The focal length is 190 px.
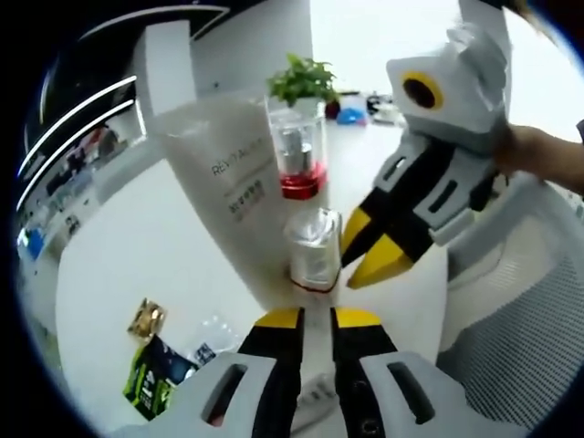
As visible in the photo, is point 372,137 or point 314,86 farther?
point 314,86

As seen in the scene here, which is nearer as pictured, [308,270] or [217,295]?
[308,270]

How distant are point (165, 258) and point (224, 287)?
0.137 metres

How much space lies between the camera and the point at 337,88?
2.620 ft

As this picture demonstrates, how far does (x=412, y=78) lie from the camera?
75 mm

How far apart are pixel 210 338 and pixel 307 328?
0.337 ft

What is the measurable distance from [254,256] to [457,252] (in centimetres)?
25.8

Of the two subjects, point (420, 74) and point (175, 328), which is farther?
point (175, 328)

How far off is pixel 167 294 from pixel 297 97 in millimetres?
879

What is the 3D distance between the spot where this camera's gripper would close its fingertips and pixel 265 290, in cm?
2.9

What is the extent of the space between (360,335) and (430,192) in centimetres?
9.3

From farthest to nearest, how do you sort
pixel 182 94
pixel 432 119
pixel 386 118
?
1. pixel 182 94
2. pixel 386 118
3. pixel 432 119

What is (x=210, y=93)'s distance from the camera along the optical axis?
211.3 centimetres

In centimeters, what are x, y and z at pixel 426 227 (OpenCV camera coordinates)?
(6.7, 0.2, 9.7)

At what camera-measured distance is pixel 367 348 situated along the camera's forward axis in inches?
2.52

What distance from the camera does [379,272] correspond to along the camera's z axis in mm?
112

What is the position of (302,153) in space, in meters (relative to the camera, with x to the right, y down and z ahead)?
(-0.005, -0.043, 0.111)

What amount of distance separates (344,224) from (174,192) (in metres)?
0.440

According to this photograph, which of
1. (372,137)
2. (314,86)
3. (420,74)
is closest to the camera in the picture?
(420,74)

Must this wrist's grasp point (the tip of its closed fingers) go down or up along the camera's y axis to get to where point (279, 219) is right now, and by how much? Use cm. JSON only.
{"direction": "up", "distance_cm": 5.3}

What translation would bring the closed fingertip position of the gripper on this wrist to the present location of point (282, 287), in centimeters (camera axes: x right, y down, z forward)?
(-1.6, -1.0, -0.5)

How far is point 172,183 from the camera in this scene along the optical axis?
1.524 feet

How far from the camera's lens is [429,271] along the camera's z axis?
0.200 metres

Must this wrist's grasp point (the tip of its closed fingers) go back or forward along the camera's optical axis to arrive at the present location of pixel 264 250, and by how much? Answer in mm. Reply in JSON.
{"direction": "back", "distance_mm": 29}

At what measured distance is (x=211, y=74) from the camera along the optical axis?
192.4cm

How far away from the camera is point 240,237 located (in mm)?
81

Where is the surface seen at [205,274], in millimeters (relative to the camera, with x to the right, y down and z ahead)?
(-137, 65, 221)
